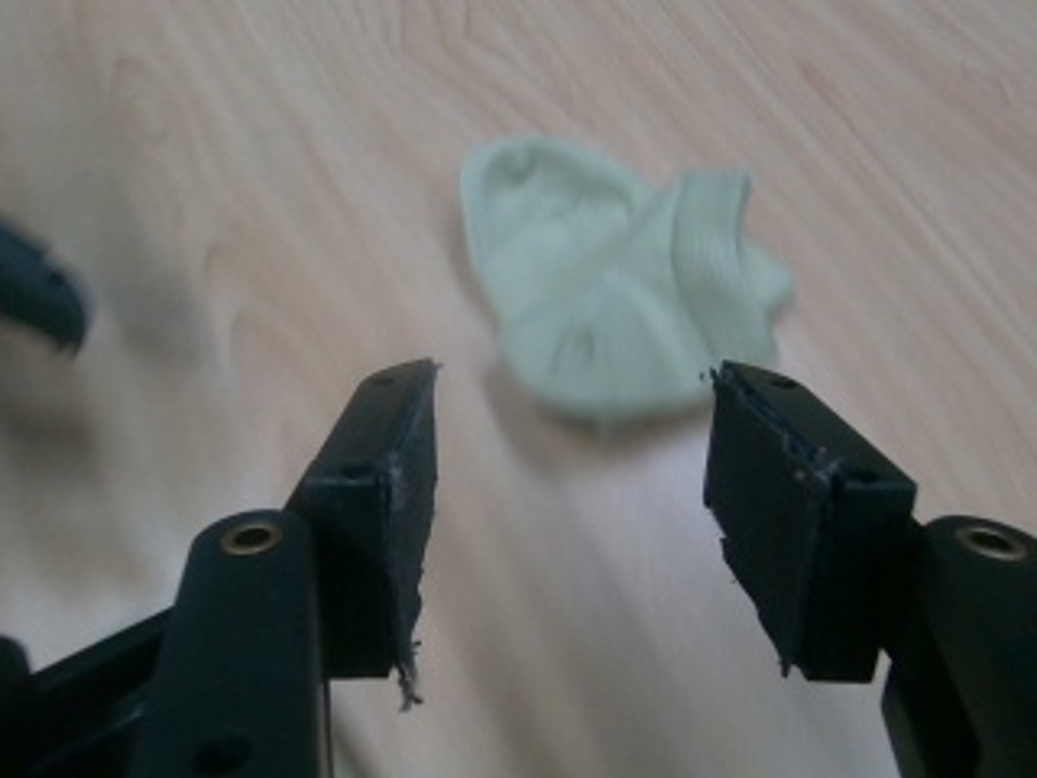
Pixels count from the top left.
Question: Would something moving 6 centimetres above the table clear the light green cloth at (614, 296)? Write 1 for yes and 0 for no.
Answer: 1

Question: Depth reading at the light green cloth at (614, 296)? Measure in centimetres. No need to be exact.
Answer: about 20 centimetres

